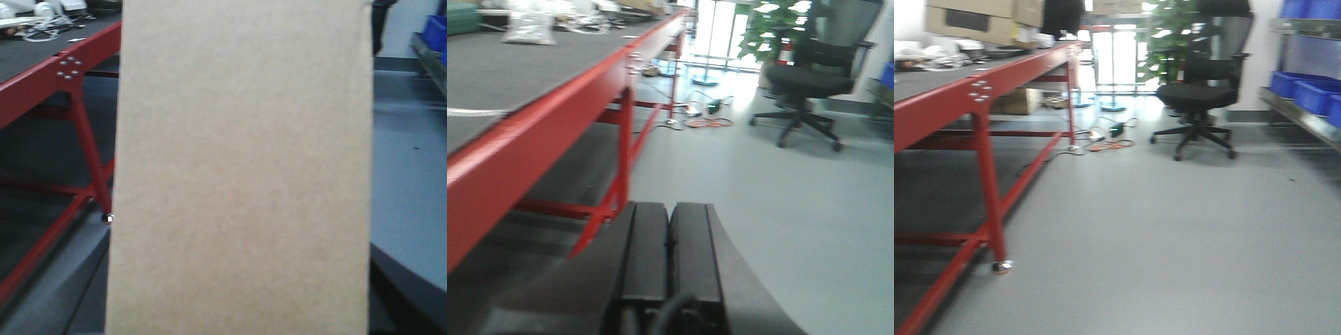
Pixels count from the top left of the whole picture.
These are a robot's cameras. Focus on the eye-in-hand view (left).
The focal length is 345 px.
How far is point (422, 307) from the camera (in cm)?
6.5
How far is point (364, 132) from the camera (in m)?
0.07
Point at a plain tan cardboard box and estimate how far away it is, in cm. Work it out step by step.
Pixel: (241, 168)
Edge pixels: (115, 167), (370, 167)
Size in pixels = 370 - 115 = 255 px
Physical size ~ 5.3 cm
Distance from the camera = focal length * physical size / size in pixels = 345 * 5.3 / 255 = 7.2 cm
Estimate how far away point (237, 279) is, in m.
0.07
